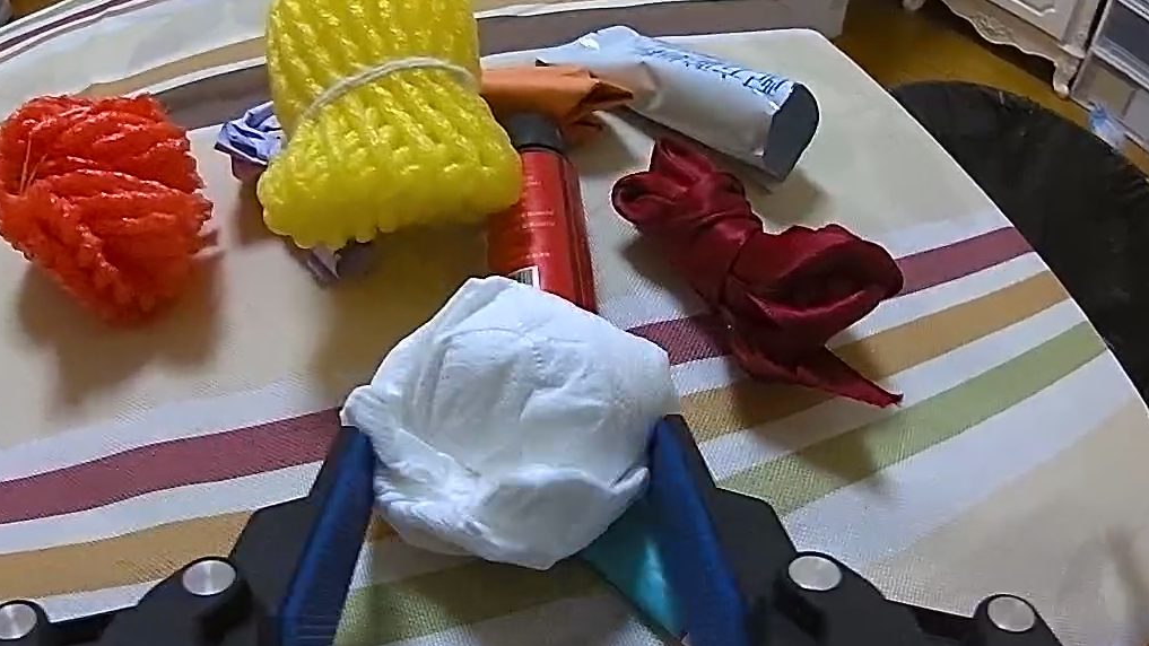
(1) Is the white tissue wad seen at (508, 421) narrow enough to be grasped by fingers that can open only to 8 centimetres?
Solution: yes
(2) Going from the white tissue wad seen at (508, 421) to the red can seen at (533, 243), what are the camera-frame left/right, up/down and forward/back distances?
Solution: 0.5 centimetres to the right, then 3.0 centimetres up, then 3.8 centimetres forward
